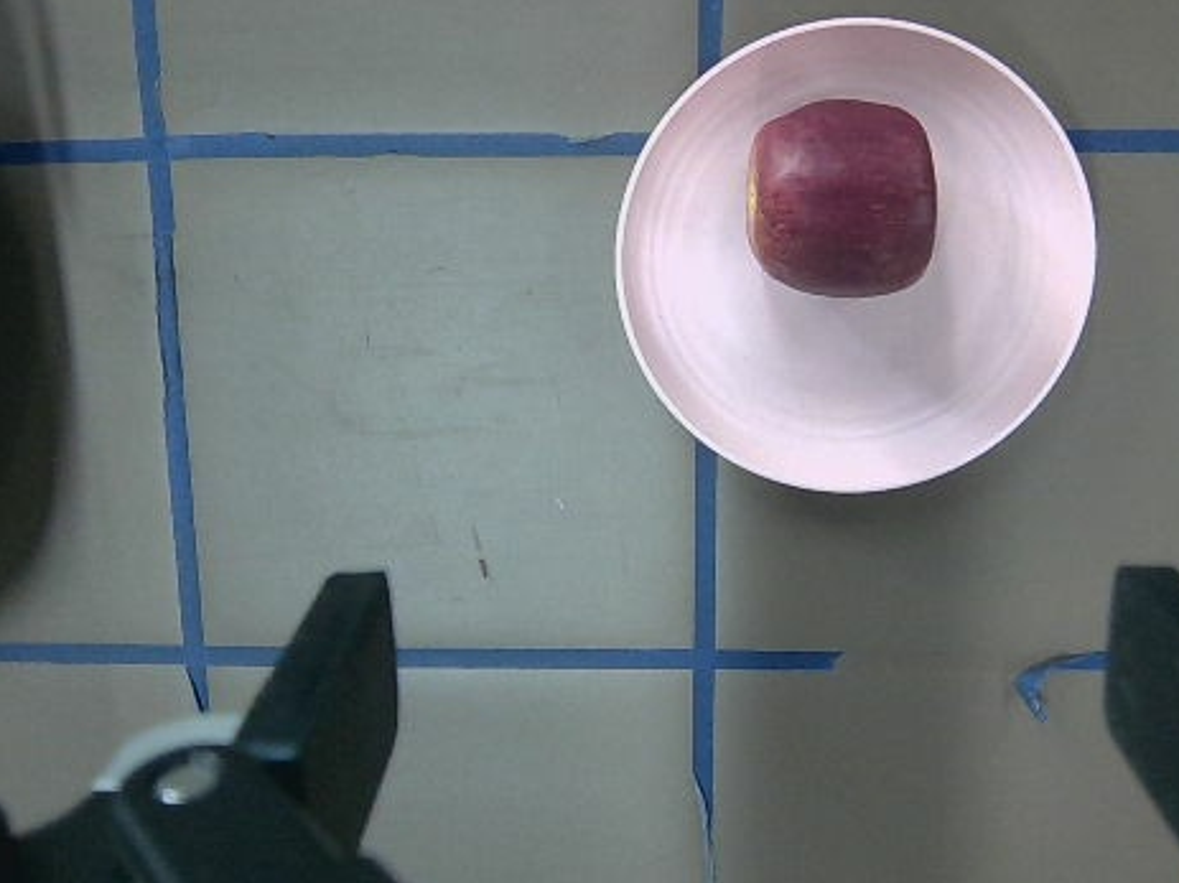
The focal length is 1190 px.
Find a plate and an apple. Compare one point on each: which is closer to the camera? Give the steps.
Plate: at (826, 393), depth ≈ 52.2 cm
Apple: at (841, 174), depth ≈ 43.1 cm
Depths: 43.1 < 52.2
Answer: apple
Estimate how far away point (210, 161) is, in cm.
51.8
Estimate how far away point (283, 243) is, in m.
0.524
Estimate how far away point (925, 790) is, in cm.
56.4
